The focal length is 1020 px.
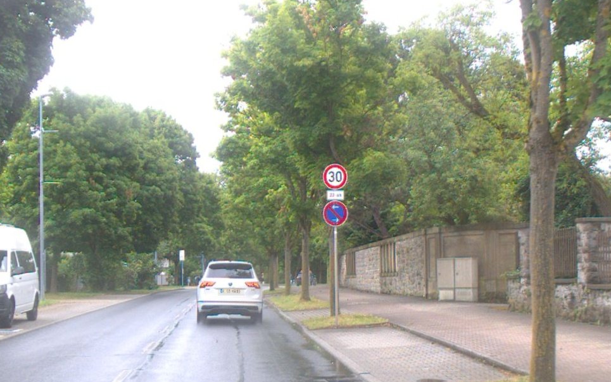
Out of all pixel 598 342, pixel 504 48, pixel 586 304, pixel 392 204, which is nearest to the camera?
pixel 598 342

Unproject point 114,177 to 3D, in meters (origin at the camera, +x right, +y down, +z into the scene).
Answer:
(-9.92, -0.71, 52.66)

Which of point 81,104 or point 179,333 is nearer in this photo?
point 179,333

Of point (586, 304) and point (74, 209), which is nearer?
point (586, 304)

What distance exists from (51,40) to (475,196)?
14923mm

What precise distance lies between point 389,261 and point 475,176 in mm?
12274

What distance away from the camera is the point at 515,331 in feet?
62.2

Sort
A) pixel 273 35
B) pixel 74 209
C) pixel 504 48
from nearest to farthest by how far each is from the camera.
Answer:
pixel 273 35 < pixel 504 48 < pixel 74 209

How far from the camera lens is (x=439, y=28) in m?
26.4

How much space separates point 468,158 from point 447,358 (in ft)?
67.4

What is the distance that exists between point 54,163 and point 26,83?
22423mm

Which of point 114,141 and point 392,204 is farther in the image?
point 392,204

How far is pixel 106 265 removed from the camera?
2407 inches

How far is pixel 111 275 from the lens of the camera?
69.9 meters

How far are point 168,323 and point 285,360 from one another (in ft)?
34.3

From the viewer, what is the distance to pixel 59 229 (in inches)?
1941

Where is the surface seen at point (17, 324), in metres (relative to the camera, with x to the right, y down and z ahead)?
(-7.12, 3.14, 24.80)

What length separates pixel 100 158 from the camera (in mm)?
51932

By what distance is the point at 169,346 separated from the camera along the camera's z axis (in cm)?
1899

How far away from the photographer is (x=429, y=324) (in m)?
21.8

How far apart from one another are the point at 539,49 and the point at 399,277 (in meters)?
34.6

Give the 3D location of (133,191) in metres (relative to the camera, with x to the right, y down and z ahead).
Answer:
(-9.24, 0.00, 54.63)

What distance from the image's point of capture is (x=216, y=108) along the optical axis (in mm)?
37866
